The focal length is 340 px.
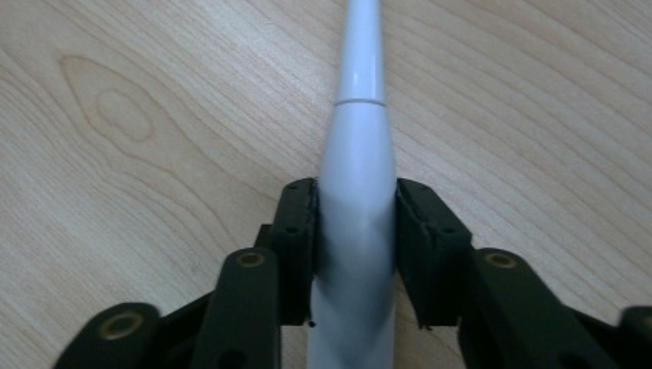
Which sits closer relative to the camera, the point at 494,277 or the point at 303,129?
the point at 494,277

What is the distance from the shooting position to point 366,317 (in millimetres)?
84

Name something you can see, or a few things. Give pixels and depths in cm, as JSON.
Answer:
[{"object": "smooth white tapering toothbrush", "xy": [360, 154], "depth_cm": 8.7}]

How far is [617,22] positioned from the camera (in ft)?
0.365

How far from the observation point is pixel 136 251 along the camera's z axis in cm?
11.6

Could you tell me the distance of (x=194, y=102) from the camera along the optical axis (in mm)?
118

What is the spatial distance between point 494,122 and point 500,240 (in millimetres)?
39

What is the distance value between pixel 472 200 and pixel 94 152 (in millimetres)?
133

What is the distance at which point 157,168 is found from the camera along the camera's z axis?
0.385ft

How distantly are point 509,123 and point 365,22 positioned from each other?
6.0 centimetres

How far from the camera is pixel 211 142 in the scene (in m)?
0.117

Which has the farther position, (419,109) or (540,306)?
(419,109)

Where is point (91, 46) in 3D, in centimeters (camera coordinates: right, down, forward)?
(-8.5, -5.0, 12.1)

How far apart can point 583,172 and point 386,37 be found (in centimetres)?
8.0

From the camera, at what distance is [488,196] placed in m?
0.111

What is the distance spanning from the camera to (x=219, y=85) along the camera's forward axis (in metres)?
0.118

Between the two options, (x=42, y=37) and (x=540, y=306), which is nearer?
(x=540, y=306)

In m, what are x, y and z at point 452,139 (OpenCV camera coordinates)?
(0.043, -0.015, 0.112)
